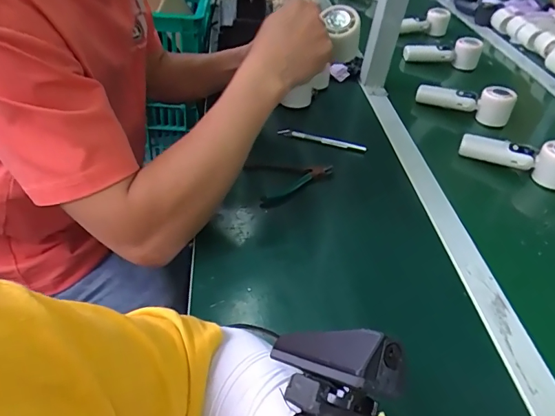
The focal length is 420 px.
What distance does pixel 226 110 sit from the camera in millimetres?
437

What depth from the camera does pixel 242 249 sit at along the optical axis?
0.48 metres

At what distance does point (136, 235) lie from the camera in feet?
1.42

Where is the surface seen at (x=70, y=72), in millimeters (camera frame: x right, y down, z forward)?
(-194, -127, 397)

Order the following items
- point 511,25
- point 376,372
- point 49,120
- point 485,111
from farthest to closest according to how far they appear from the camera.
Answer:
1. point 511,25
2. point 485,111
3. point 49,120
4. point 376,372

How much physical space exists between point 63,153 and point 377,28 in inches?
22.58

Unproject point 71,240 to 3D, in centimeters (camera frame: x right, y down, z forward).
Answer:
(-29.9, 4.6, 61.6)

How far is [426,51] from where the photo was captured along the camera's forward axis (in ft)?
3.03

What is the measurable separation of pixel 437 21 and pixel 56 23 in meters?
0.95

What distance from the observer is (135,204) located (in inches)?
16.48

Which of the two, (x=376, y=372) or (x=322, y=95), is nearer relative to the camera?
(x=376, y=372)

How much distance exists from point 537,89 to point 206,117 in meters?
0.92

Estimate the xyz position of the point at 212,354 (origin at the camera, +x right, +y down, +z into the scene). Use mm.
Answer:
(-42, 94, 274)

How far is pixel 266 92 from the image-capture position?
0.45m

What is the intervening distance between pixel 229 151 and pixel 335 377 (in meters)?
0.28

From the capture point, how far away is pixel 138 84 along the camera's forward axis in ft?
2.09

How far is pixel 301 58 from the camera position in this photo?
1.478 feet

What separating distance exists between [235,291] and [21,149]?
25.5cm

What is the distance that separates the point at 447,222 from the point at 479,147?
0.624ft

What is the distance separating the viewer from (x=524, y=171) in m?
0.64

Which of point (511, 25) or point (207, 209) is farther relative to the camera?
point (511, 25)

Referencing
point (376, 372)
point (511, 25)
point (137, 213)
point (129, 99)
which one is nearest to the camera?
point (376, 372)
